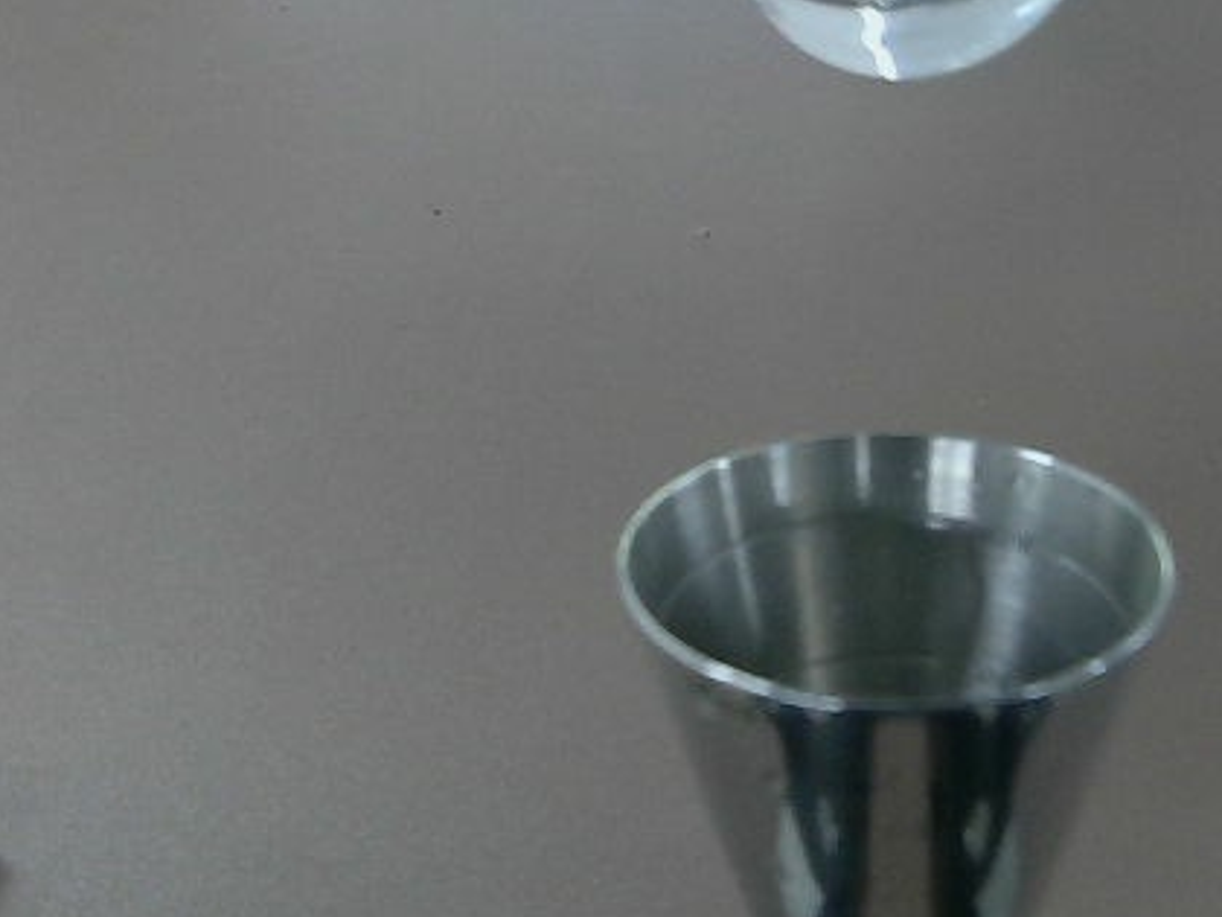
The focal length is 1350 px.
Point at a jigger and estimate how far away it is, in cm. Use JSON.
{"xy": [891, 665], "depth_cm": 14.2}
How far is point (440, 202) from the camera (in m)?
0.464
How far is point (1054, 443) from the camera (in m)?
0.365
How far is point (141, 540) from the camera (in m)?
0.365
